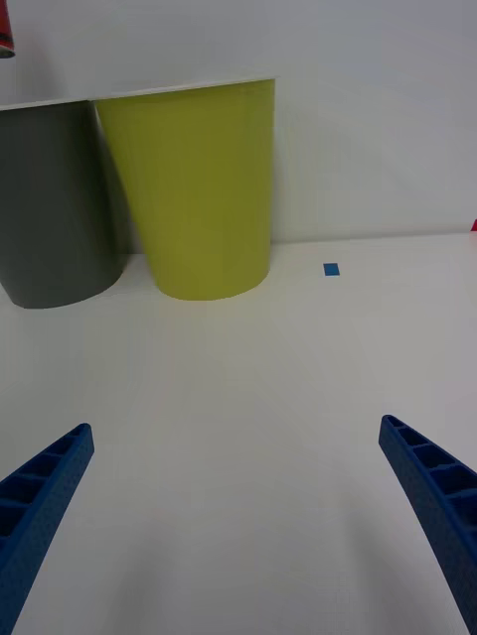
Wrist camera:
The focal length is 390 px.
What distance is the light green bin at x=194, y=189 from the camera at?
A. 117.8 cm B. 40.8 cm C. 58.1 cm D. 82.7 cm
B. 40.8 cm
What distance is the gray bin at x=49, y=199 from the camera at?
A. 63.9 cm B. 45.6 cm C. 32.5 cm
B. 45.6 cm
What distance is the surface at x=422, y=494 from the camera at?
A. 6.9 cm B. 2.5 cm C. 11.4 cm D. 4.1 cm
C. 11.4 cm
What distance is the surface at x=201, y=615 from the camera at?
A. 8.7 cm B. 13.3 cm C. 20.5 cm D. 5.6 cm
C. 20.5 cm
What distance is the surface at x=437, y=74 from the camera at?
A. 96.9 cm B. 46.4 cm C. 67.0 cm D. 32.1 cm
B. 46.4 cm
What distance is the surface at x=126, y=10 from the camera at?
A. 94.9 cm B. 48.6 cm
B. 48.6 cm
